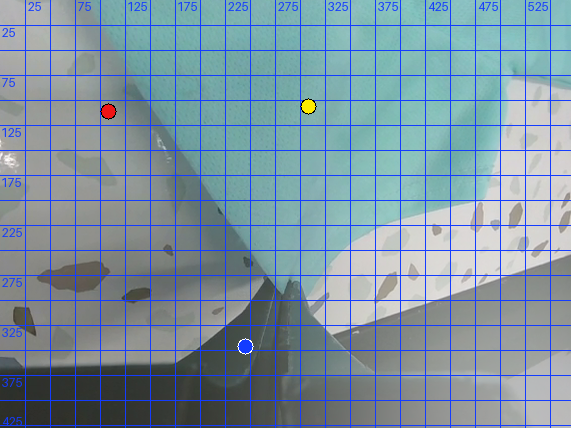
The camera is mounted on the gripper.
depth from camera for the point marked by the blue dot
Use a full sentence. The point marked by the blue dot is at a depth of 8.3cm.
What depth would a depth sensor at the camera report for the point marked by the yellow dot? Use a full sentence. The distance between the camera and the point marked by the yellow dot comes out to 14.1cm.
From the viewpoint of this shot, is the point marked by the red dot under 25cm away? yes
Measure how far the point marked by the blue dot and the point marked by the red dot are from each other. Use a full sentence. The straight-line distance between the point marked by the blue dot and the point marked by the red dot is 8.6cm.
